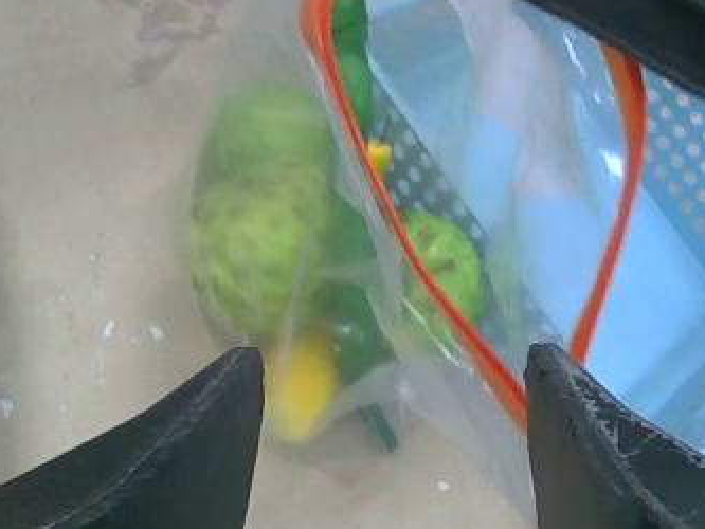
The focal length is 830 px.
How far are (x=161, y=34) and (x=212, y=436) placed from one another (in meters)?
0.40

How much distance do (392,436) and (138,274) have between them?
152 mm

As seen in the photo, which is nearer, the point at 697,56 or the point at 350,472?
the point at 697,56

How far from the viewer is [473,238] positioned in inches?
15.24

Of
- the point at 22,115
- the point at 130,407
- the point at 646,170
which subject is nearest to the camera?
the point at 130,407

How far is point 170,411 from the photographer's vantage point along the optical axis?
0.372 feet

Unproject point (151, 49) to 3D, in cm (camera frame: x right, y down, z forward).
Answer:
(-11.2, -12.1, 46.8)

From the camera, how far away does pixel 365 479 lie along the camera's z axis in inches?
16.50

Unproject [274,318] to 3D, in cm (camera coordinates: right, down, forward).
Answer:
(-3.2, 2.3, 35.6)

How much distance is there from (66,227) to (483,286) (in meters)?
0.20

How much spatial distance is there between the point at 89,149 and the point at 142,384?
0.12m

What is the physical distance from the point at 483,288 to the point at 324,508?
13.2cm

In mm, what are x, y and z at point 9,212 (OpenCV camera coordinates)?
(-162, -25, 408)

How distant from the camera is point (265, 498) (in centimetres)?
40.0

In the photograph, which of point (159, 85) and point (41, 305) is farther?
point (159, 85)

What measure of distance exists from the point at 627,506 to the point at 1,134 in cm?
40.3

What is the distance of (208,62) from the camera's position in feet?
1.57

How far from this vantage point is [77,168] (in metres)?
0.43

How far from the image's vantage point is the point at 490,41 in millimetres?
289

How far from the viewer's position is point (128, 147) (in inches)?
17.36

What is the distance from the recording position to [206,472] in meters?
0.11

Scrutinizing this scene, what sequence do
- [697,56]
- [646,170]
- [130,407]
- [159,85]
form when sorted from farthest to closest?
[646,170]
[159,85]
[130,407]
[697,56]

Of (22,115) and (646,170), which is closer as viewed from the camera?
(22,115)
